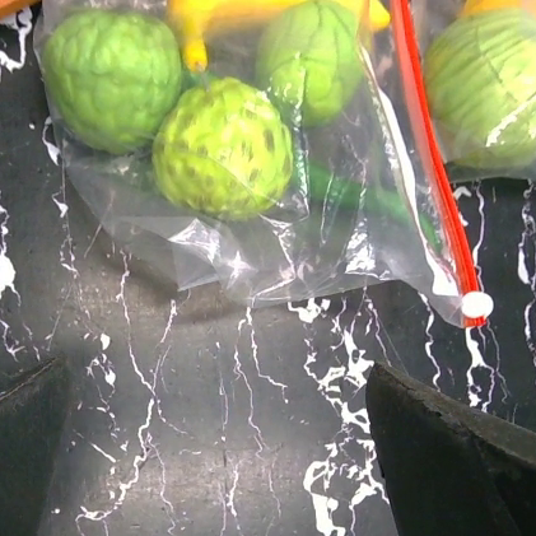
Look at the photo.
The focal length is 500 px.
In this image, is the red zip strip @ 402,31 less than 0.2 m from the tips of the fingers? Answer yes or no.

no

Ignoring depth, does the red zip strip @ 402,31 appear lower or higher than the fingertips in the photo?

higher

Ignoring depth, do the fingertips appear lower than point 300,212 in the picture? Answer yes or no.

yes

